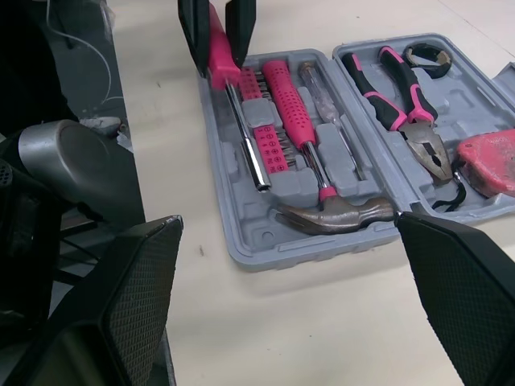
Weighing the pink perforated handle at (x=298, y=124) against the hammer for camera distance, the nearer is the hammer.
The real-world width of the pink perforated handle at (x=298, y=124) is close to 2.1 centimetres.
